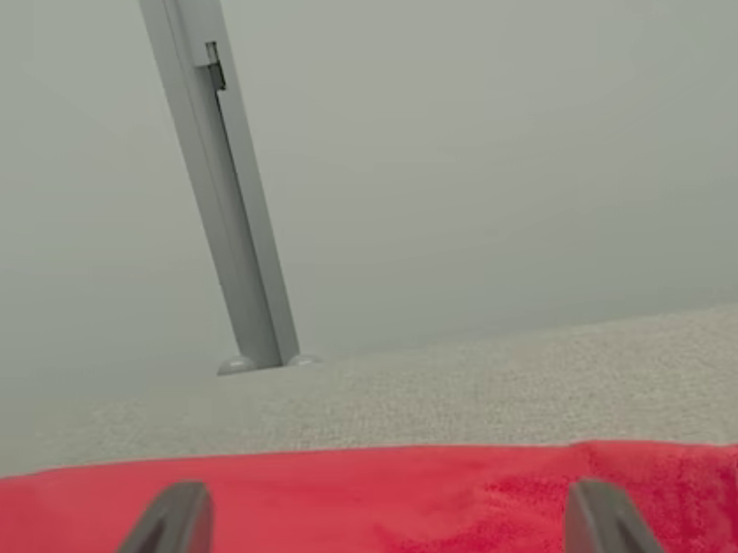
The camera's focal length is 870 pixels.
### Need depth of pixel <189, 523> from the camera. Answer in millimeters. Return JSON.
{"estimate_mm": 92}

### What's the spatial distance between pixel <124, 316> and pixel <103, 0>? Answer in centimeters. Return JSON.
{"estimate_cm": 25.3}

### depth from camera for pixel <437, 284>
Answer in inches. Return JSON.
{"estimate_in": 29.1}

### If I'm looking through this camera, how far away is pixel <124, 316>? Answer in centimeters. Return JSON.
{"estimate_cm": 77.4}

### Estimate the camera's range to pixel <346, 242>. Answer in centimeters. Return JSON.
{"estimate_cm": 73.3}

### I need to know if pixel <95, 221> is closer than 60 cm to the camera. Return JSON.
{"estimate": false}

